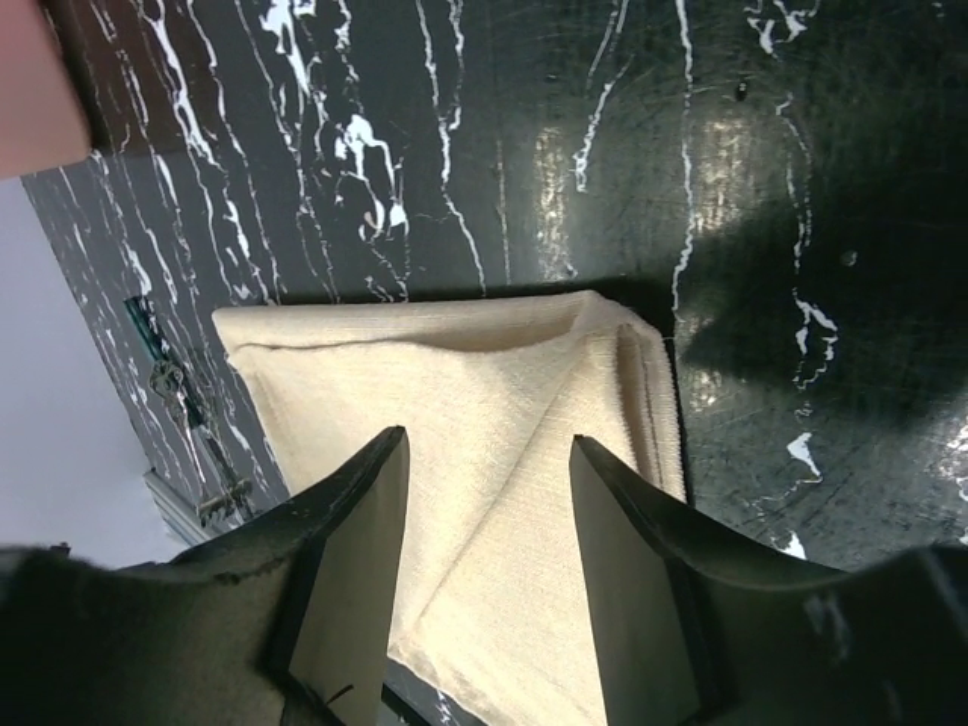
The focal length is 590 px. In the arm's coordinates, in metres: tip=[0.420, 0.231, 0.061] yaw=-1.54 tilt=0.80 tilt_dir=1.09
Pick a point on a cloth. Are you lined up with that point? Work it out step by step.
Cloth: at (492, 384)
Where the gripper would land if it went straight down: (572, 386)
Error right in the picture ≈ -0.025 m
Error up in the picture ≈ -0.006 m
Picture right, in the arm's axes = (cos(yaw), sin(yaw)) = (cos(-1.54), sin(-1.54)) = (0.031, -1.000)
Picture up, in the arm's axes = (-sin(yaw), cos(yaw)) = (1.000, 0.031)
Move = error right × picture right + error up × picture up = -0.025 × (0.031, -1.000) + (-0.006) × (1.000, 0.031) = (-0.007, 0.025) m
Target = tip + move = (0.420, 0.231) + (-0.007, 0.025) = (0.413, 0.256) m
Distance to move = √((-0.007)² + 0.025²) = 0.026 m
Lined up (within 0.02 m)? 0.026 ≥ 0.02, so no
